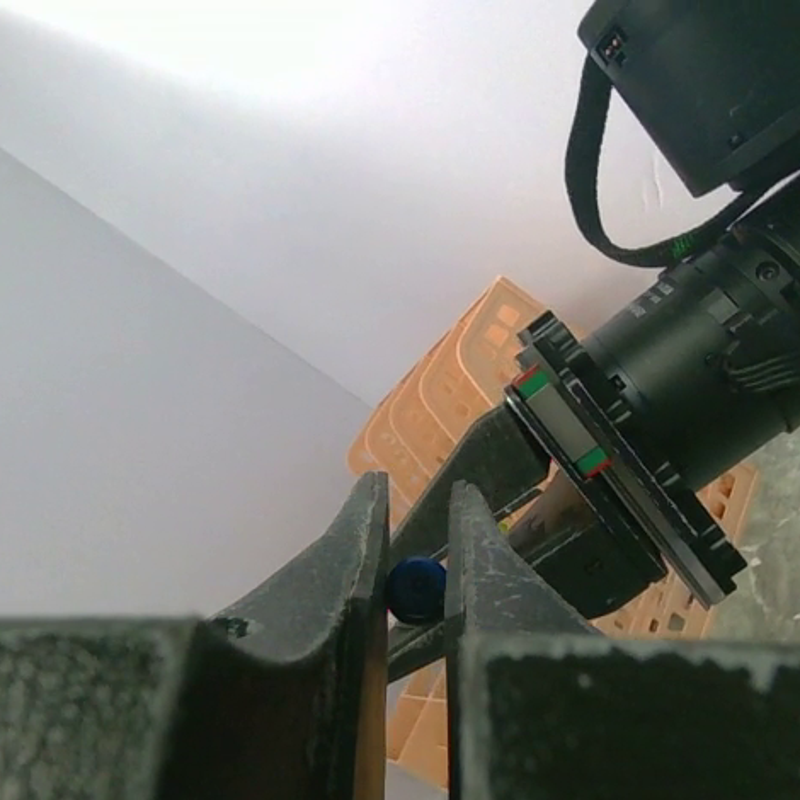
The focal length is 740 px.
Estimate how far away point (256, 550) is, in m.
0.785
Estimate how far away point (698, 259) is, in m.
0.209
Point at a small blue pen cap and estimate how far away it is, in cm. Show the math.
Location: (419, 589)
Endpoints: (412, 625), (417, 557)
Span in pixels = √((417 - 412)² + (625 - 557)²) = 68 px
True span ≈ 1.1 cm
Depth = focal length × true span / span in pixels = 740 × 1.1 / 68 = 12.0 cm
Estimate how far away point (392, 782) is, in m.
0.739
